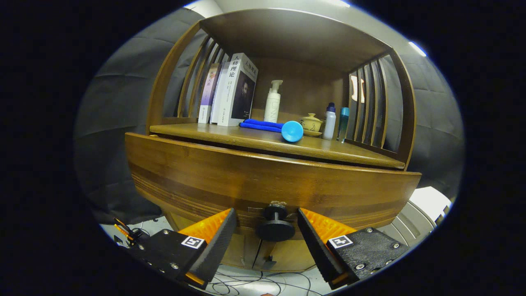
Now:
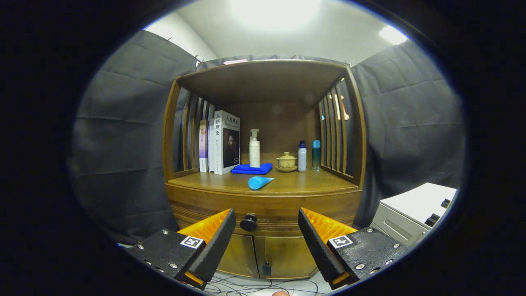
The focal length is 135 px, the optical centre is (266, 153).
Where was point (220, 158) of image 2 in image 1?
[229, 105]
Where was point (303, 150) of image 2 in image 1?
[332, 114]
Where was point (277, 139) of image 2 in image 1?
[299, 100]
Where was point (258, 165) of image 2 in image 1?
[275, 122]
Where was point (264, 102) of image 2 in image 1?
[289, 60]
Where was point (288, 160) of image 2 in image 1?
[314, 121]
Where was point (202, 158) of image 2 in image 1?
[204, 106]
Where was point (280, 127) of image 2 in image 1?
[304, 87]
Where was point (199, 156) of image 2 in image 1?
[201, 103]
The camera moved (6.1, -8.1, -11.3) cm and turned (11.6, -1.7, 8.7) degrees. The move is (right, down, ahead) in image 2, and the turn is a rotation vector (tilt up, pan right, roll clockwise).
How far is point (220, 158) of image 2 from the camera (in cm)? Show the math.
Same point in image 1: (229, 105)
Lens distortion: too large to triangulate
Depth ~ 46.2 cm
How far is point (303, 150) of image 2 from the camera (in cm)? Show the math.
Same point in image 1: (332, 114)
Lens distortion: too large to triangulate
Depth ~ 50.3 cm
